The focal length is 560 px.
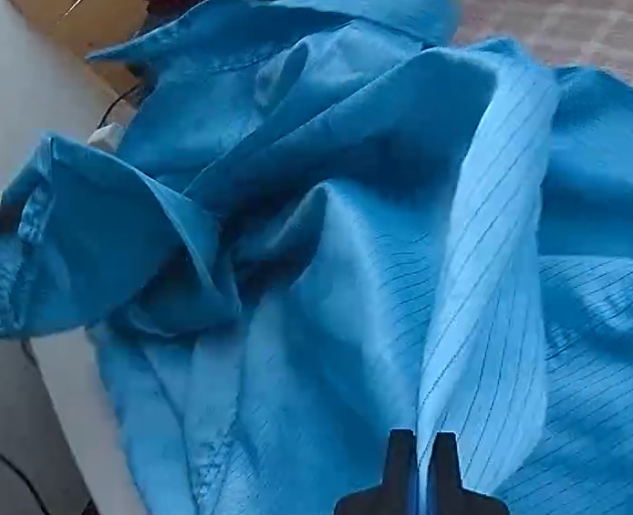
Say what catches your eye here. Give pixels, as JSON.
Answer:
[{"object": "collar", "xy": [275, 29]}]

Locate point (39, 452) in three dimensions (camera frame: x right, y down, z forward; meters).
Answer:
(-0.431, 0.278, 0.740)

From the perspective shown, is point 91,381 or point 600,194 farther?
point 91,381

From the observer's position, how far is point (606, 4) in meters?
0.35

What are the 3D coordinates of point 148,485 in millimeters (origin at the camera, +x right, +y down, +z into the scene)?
(-98, 123, 285)

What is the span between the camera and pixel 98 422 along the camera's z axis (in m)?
0.42

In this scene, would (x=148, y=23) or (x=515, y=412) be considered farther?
(x=148, y=23)

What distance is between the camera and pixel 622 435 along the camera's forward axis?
165mm

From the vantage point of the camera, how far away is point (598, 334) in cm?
18.9

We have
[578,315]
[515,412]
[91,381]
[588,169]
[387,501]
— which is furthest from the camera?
[91,381]

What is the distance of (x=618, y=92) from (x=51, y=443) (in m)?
0.83

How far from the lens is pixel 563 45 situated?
351 mm

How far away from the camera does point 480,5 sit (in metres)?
0.43

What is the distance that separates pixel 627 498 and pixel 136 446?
0.859 ft

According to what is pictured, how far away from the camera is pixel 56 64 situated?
625mm

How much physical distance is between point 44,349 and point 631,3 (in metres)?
0.62

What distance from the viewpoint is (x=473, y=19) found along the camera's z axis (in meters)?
0.42

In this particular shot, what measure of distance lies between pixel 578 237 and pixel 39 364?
1.696 feet
